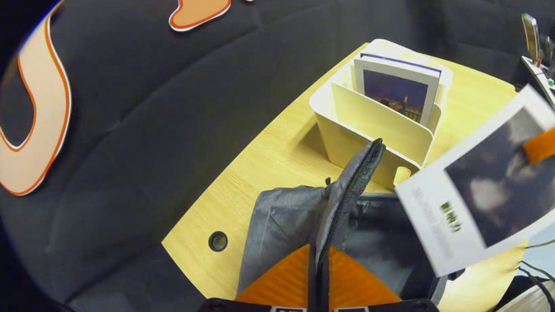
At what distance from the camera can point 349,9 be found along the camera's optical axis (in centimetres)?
57.0

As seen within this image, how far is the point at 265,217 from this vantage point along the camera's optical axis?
0.447m

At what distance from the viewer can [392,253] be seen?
32.8 centimetres

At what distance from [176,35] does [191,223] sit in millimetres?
508

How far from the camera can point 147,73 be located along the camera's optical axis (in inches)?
11.42

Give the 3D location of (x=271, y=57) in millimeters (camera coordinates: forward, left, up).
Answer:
(491, 25, 281)

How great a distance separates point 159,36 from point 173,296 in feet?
2.410

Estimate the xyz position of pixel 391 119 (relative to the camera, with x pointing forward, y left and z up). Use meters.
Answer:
(0.376, -0.223, 0.085)

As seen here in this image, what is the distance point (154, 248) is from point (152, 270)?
106 millimetres

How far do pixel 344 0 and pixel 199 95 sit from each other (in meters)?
0.589

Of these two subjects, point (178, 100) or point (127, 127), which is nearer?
point (127, 127)

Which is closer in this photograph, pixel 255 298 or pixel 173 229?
pixel 255 298

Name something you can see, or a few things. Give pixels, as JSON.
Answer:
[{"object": "cream bookshelf", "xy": [367, 131]}]

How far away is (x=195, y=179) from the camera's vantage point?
1.749ft

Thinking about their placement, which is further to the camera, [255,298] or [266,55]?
[266,55]

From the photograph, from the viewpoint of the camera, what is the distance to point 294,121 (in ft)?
2.139

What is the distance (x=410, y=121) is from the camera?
0.349 metres

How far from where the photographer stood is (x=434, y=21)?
65.8 centimetres
